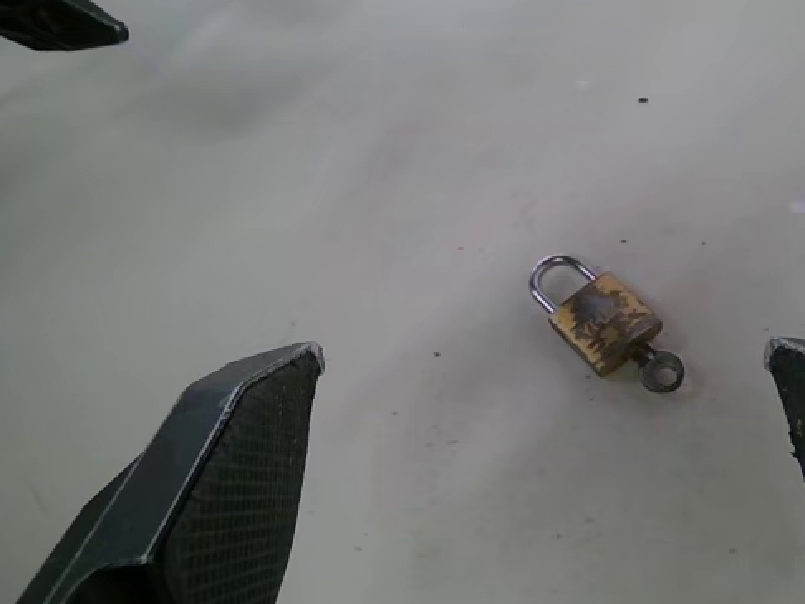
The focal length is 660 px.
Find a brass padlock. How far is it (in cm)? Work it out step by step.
Pixel: (605, 320)
Opposite edges: (578, 354), (637, 296)
Span in the image = √((637 − 578)² + (354 − 296)²) = 83 px
Physical span ≈ 2.4 cm
Distance = focal length × physical span / span in the image = 660 × 2.4 / 83 = 19.1 cm
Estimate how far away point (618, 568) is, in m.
0.148
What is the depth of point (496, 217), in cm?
22.1
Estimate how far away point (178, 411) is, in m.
0.071
